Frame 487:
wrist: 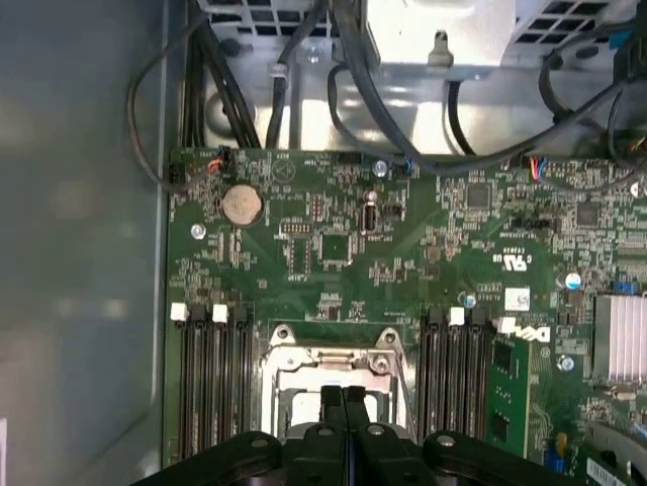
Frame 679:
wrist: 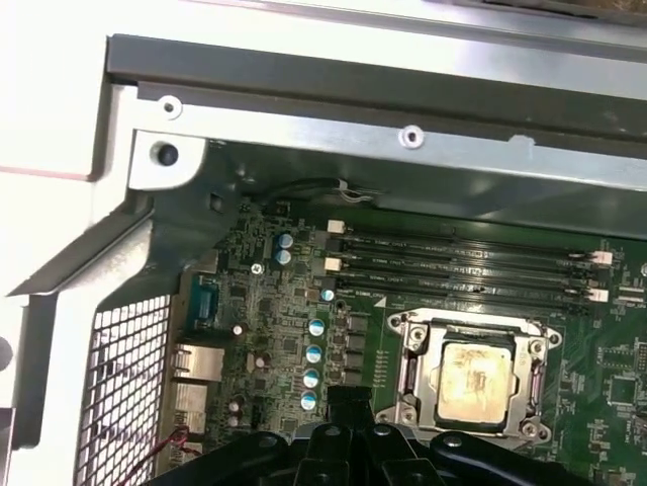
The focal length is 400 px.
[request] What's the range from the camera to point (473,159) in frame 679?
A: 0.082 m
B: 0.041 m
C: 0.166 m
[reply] A
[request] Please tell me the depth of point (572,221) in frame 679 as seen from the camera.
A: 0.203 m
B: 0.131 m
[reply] A
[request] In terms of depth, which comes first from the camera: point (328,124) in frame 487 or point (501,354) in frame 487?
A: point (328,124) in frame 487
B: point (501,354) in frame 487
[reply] B
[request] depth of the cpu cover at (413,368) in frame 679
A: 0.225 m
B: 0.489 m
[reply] A
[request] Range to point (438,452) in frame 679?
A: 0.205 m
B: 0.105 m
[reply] B
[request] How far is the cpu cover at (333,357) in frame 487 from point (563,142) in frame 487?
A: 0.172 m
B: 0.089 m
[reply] A
